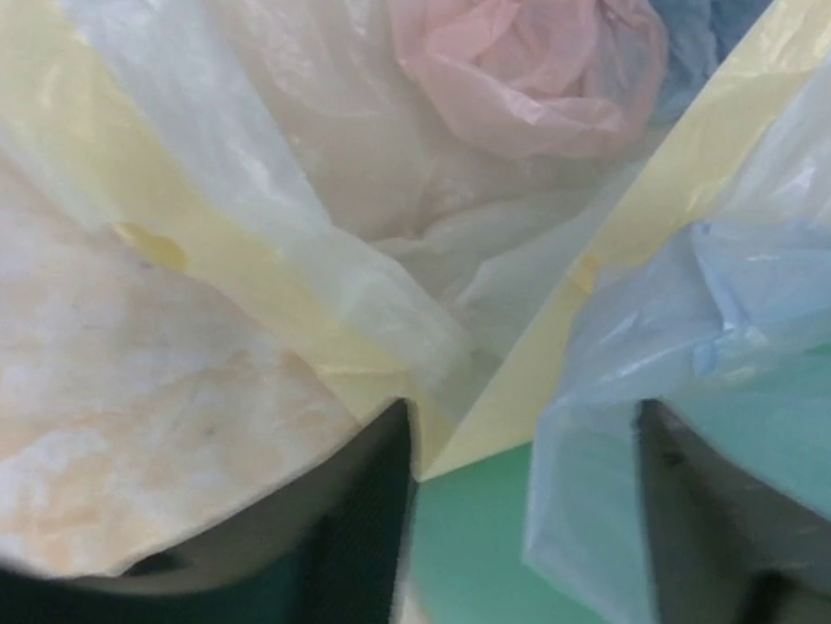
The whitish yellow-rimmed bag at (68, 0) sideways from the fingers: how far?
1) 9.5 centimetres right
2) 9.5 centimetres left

2)

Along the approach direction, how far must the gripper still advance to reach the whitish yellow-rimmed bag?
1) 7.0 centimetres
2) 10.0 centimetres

1)

